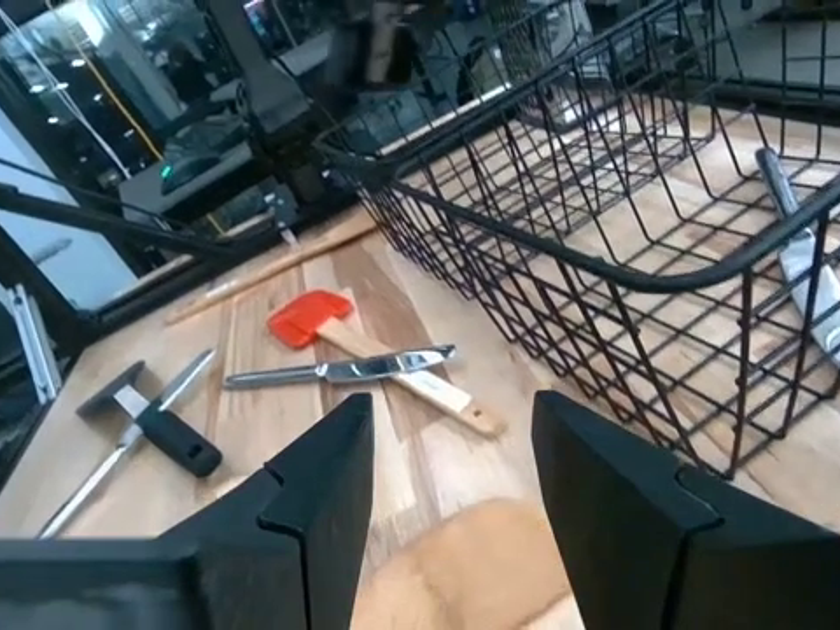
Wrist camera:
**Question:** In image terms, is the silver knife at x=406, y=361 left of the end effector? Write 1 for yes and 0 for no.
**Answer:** 1

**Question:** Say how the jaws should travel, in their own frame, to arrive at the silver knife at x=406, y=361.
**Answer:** left: 14 mm, down: 105 mm, forward: 250 mm

